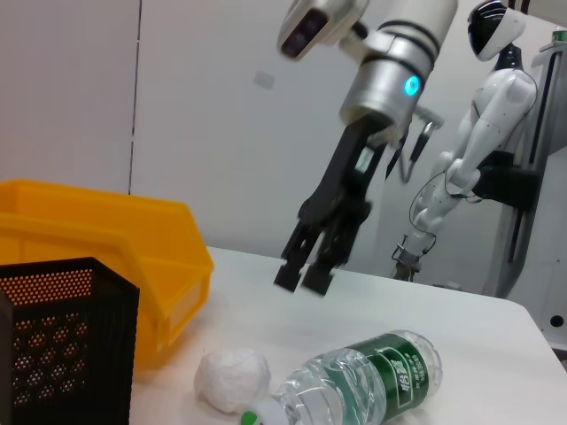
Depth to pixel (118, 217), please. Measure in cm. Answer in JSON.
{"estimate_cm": 54.6}

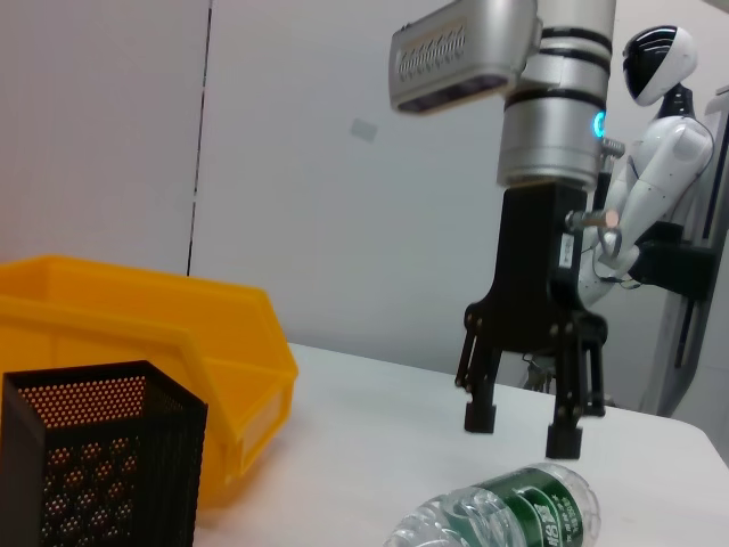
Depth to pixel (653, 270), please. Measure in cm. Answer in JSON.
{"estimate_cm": 194.8}

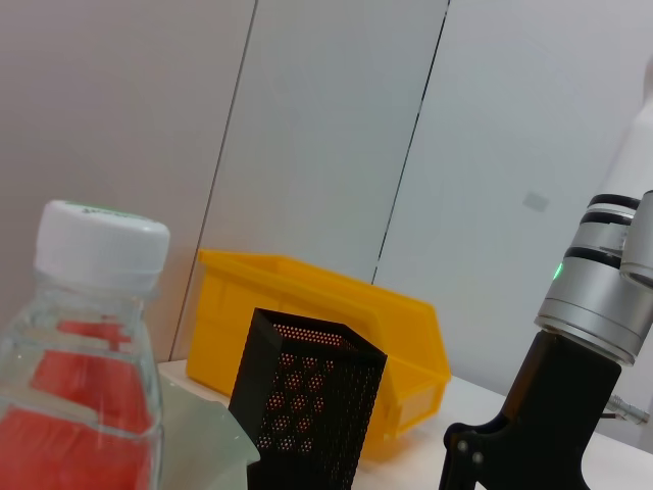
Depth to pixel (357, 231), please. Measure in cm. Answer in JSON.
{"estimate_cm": 88.9}

